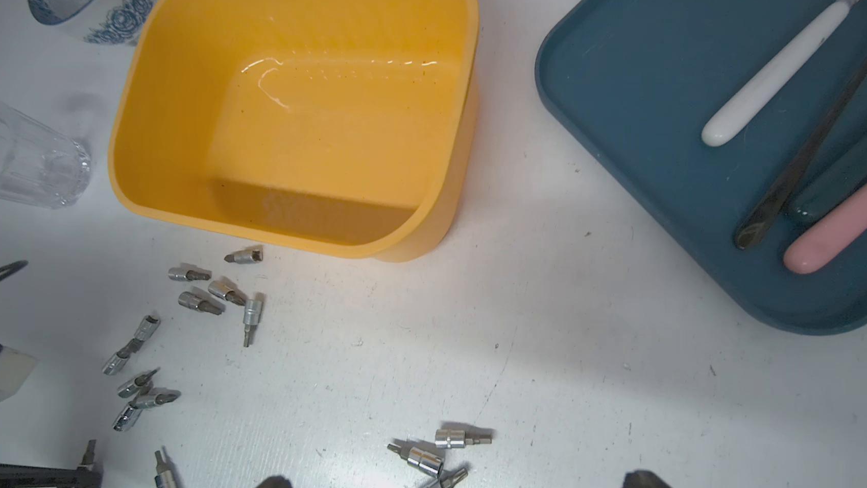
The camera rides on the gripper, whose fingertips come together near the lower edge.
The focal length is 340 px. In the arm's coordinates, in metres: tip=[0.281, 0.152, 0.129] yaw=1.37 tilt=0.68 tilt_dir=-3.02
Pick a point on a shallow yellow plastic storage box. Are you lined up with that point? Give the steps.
Shallow yellow plastic storage box: at (296, 121)
Going straight down, the gripper lands at: (481, 411)
Offset right in the picture ~ -0.139 m
Offset up in the picture ~ 0.201 m
Picture right, in the arm's axes = (cos(yaw), sin(yaw)) = (cos(1.37), sin(1.37)) = (0.199, 0.980)
Picture up, in the arm's axes = (-sin(yaw), cos(yaw)) = (-0.980, 0.199)
Move = offset right * picture right + offset up * picture up = -0.139 * (0.199, 0.980) + 0.201 * (-0.980, 0.199) = (-0.225, -0.096) m
Goal = tip + move = (0.281, 0.152) + (-0.225, -0.096) = (0.056, 0.056) m
Distance to move = sqrt((-0.225)**2 + (-0.096)**2) = 0.245 m
Lined up (within 0.02 m)? 0.245 >= 0.02, so no
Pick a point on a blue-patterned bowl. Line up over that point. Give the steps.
Blue-patterned bowl: at (99, 4)
Going straight down, the gripper lands at: (481, 411)
Offset right in the picture ~ -0.305 m
Offset up in the picture ~ 0.300 m
Picture right, in the arm's axes = (cos(yaw), sin(yaw)) = (cos(1.37), sin(1.37)) = (0.199, 0.980)
Picture up, in the arm's axes = (-sin(yaw), cos(yaw)) = (-0.980, 0.199)
Move = offset right * picture right + offset up * picture up = -0.305 * (0.199, 0.980) + 0.300 * (-0.980, 0.199) = (-0.355, -0.239) m
Goal = tip + move = (0.281, 0.152) + (-0.355, -0.239) = (-0.074, -0.087) m
Distance to move = sqrt((-0.355)**2 + (-0.239)**2) = 0.428 m
Lined up already (within 0.02 m)? 0.428 >= 0.02, so no
